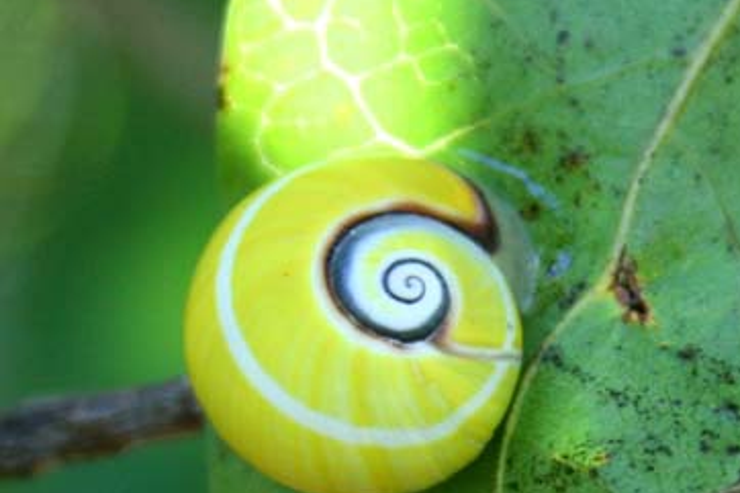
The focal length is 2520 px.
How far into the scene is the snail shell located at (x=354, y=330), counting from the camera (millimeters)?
148
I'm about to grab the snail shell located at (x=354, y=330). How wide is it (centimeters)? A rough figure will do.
2
